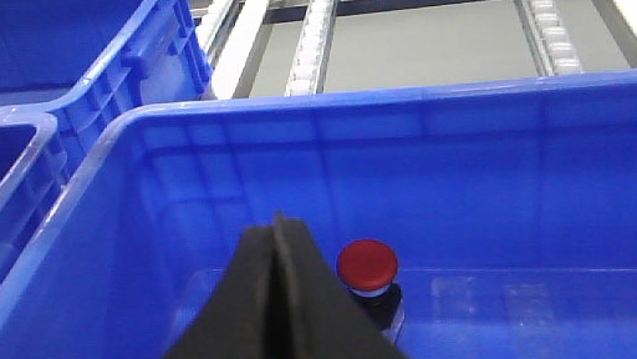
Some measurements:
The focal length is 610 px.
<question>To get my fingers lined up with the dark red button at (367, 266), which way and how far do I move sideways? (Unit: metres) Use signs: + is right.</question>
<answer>0.063</answer>
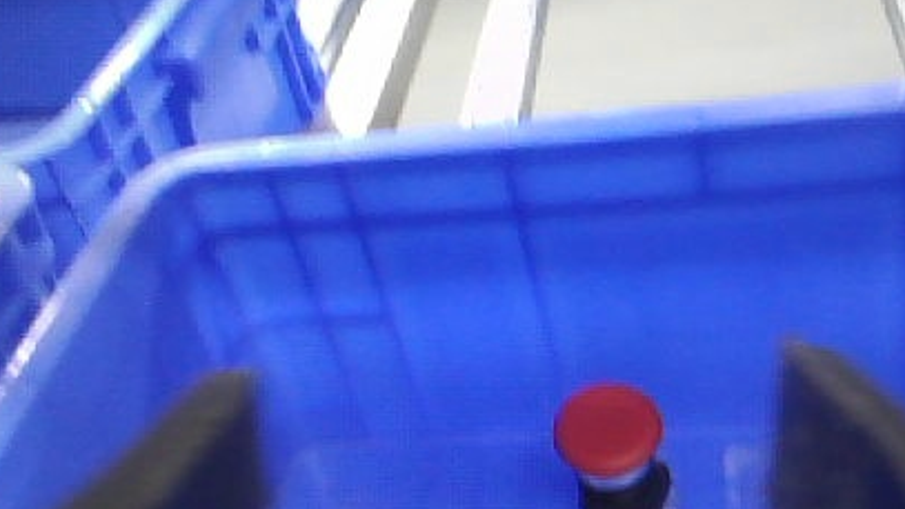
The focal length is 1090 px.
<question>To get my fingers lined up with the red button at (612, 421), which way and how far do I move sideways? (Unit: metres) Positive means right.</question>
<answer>0.038</answer>
